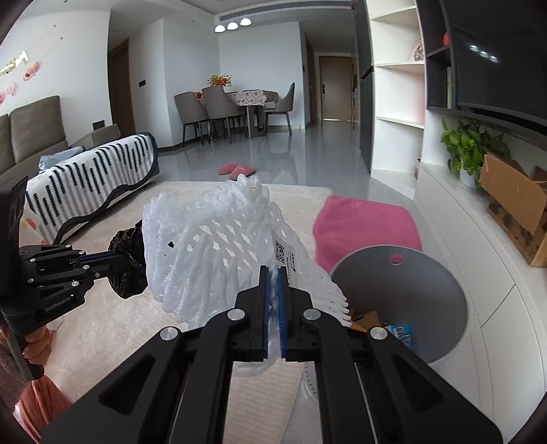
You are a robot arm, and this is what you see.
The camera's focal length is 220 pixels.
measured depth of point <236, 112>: 9.2 ft
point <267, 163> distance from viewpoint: 5.9 ft
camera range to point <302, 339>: 0.2 ft
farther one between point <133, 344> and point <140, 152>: point <140, 152>
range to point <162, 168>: 6.8 ft
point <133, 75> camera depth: 7.9 ft
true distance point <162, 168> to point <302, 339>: 7.9 ft
